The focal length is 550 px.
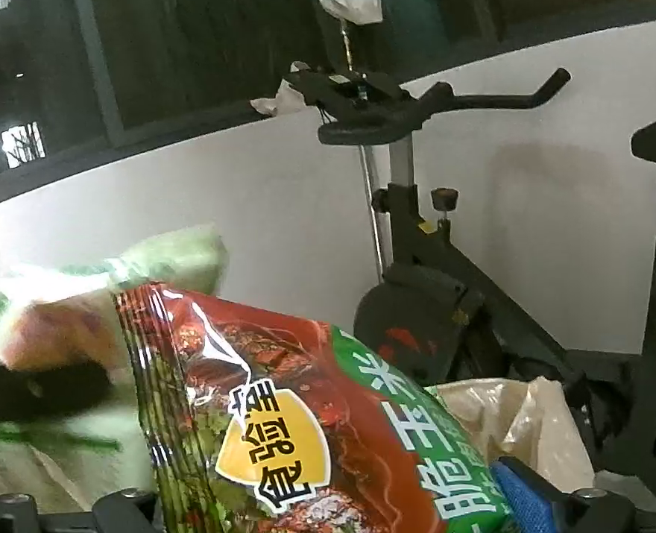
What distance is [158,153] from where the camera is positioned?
1286mm

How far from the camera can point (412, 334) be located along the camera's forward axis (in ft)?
3.628

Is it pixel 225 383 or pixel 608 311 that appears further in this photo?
pixel 608 311

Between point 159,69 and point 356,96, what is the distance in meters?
0.541

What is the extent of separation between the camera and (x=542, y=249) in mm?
1174

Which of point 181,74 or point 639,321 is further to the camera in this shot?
point 181,74

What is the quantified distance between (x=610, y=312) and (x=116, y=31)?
4.414 ft

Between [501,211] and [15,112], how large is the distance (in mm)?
1161

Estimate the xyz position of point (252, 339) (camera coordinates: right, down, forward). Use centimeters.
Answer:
(-1.7, 1.6, 12.2)

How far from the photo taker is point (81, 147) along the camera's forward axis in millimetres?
1210

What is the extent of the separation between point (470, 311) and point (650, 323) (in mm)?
393

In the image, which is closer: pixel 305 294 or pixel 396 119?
pixel 396 119

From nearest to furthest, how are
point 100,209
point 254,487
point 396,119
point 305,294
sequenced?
point 254,487 < point 396,119 < point 100,209 < point 305,294

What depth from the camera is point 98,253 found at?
3.880 ft

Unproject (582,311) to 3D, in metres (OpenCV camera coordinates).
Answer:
(0.562, 0.091, 1.131)

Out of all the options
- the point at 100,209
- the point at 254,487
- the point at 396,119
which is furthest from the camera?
the point at 100,209

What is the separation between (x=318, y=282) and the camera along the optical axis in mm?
1530

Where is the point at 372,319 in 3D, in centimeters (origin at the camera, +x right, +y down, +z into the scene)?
(9.2, 10.9, 114.3)

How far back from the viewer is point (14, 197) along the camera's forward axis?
106.1 centimetres

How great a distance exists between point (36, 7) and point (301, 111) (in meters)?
0.781

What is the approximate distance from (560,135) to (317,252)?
73.0cm

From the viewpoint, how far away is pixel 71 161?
46.60 inches

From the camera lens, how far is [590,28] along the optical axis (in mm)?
947
